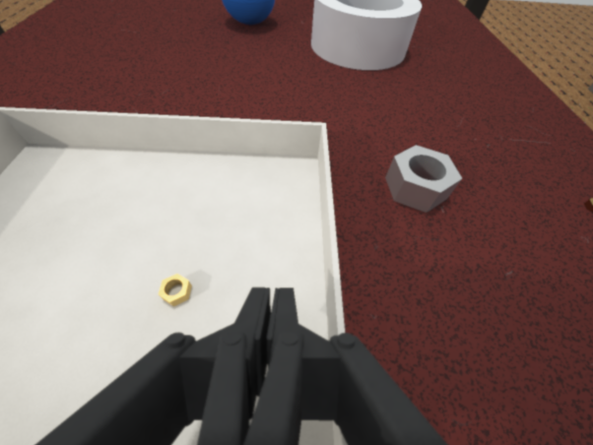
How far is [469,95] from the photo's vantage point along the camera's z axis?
0.275 metres

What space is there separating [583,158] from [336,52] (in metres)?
0.243

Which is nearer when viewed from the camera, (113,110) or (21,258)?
(21,258)

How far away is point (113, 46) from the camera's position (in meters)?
0.299

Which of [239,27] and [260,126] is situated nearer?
[260,126]

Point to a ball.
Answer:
(248,1)

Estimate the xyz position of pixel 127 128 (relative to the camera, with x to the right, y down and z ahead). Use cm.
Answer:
(-11.5, -6.4, 18.8)

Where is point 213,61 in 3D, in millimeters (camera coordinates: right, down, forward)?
(-88, -171, 291)

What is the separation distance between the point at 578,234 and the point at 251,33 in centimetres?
37.5

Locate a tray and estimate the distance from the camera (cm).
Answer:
(130, 230), 16.1 cm

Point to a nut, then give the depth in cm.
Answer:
(171, 284), 14.0 cm

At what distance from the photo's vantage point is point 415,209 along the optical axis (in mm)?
184

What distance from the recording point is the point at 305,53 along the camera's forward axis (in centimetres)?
31.2

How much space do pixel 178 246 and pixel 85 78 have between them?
0.225m

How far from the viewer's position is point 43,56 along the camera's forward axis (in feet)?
0.917

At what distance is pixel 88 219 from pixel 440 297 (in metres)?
0.207

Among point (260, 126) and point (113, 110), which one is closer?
point (260, 126)

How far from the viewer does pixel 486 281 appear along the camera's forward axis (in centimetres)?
15.5

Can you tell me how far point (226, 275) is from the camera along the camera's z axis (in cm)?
14.7

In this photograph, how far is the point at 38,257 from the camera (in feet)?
0.487
